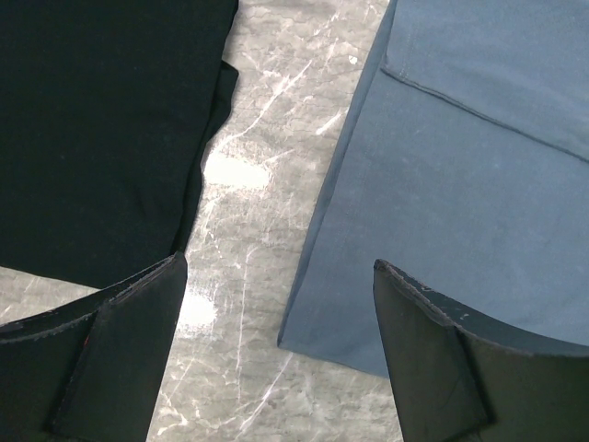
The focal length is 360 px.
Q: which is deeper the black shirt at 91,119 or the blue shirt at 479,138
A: blue shirt
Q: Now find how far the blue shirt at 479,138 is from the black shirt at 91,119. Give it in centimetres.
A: 29.8
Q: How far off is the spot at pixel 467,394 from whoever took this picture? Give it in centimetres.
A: 6.9
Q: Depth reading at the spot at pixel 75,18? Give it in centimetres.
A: 24.1
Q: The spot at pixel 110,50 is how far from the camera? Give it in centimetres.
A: 24.4
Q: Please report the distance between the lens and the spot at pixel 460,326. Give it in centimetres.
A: 8.0
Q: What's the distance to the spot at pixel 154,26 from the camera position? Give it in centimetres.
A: 24.8
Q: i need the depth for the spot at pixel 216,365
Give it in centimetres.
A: 28.3
